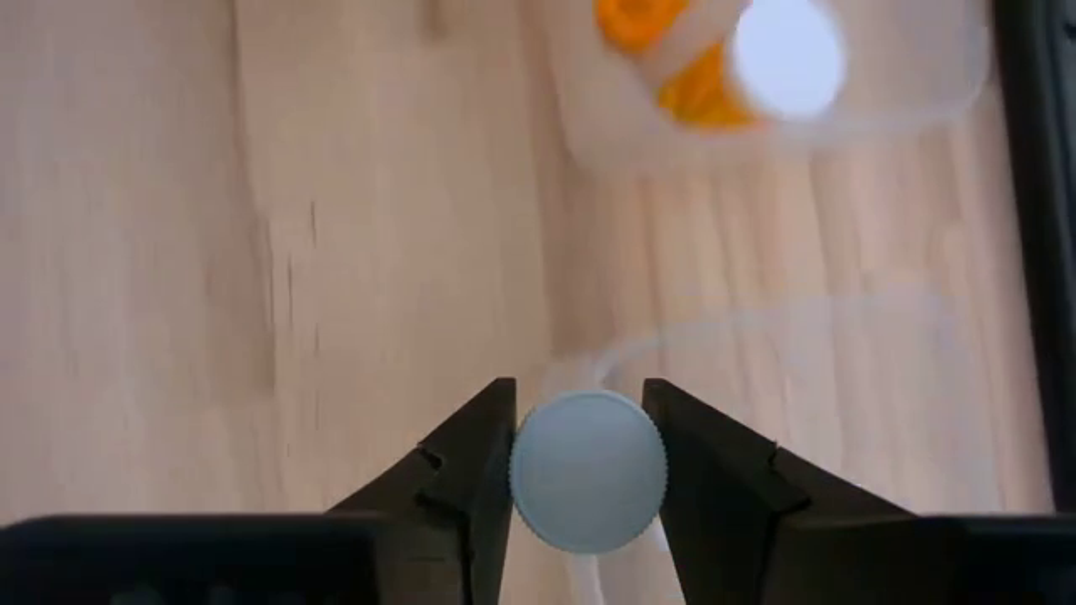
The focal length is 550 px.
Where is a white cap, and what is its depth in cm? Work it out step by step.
Location: (589, 471)
Edge pixels: (588, 392), (588, 552)
Apparent span = 552 - 392 = 160 px
True span ≈ 2.4 cm
Distance = focal length * true span / apparent span = 550 * 2.4 / 160 = 8.2 cm
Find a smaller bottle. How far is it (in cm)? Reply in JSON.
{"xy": [757, 73], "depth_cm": 18.4}
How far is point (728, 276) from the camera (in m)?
0.258
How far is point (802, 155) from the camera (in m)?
0.272
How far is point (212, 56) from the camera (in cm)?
20.8
